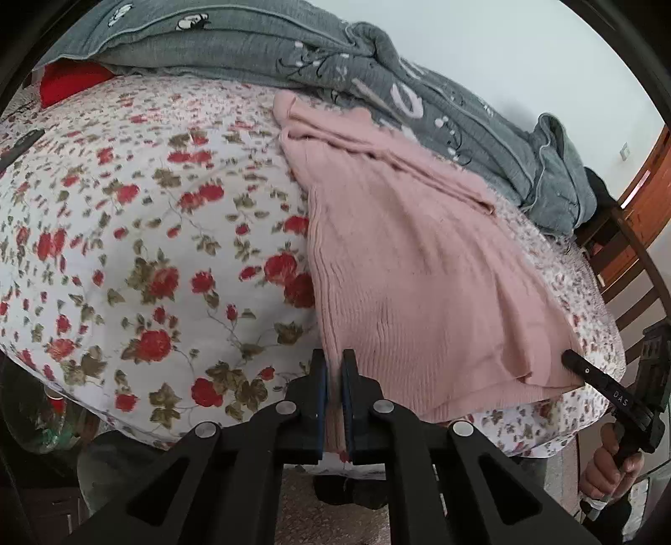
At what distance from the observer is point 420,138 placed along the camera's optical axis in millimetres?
492

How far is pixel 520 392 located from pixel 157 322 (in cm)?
29.8

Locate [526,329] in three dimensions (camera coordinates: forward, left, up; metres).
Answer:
(0.196, -0.189, -0.037)

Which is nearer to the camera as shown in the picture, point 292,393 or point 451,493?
point 451,493

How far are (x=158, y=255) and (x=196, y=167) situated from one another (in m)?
0.09

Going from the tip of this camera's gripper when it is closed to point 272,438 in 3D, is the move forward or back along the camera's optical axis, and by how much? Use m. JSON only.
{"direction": "back", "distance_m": 0.068}

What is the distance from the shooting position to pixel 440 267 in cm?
18.9

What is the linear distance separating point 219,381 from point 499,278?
25.2 cm

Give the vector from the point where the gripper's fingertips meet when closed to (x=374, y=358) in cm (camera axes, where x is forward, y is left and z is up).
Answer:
(0.9, -2.4, -0.3)

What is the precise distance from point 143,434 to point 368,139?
0.37 m

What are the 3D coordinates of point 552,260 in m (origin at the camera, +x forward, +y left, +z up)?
(0.461, -0.547, 0.076)

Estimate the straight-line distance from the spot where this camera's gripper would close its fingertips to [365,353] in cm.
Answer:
2.0

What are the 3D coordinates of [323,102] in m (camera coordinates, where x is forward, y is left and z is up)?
(0.453, 0.017, 0.412)

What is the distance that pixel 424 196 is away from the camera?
27.0cm

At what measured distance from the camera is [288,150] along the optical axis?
0.23m

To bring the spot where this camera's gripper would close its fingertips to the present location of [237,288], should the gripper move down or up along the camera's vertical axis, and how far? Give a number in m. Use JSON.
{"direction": "up", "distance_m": 0.036}

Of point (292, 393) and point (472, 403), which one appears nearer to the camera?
point (292, 393)

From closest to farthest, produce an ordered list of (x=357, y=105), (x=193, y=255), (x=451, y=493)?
(x=451, y=493) < (x=193, y=255) < (x=357, y=105)

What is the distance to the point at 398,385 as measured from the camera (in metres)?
0.14

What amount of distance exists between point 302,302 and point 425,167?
0.953ft

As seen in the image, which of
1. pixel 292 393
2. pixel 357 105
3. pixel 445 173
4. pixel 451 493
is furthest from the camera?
pixel 357 105

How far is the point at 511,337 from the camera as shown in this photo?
7.49 inches

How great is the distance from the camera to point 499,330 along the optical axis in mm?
189

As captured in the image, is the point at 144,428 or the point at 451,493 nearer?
the point at 451,493

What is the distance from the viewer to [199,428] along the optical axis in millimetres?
63

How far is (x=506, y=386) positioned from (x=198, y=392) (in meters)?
0.24

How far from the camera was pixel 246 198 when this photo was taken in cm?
17.3
